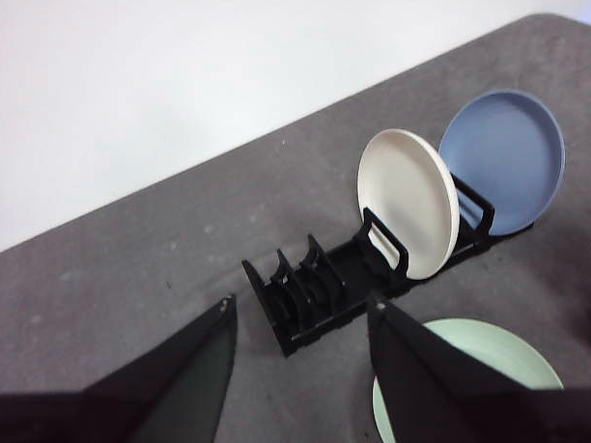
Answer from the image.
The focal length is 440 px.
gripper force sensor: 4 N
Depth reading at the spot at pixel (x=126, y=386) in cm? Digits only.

8.1

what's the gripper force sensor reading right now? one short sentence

the gripper force sensor reads 4 N.

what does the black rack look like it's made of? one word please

plastic

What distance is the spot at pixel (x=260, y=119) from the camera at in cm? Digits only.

92.0

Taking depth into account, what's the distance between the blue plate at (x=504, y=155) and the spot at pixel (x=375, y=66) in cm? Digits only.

44.4

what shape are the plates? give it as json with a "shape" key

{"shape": "round"}

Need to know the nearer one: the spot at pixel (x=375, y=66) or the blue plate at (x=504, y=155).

blue plate at (x=504, y=155)

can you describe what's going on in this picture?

a black rack is sitting on a dark grey surface with a couple of round plates standing in it, and another plate lies flat nearby. two dark gripper fingers reach in from the bottom of the view. behind the surface there's a plain white area.

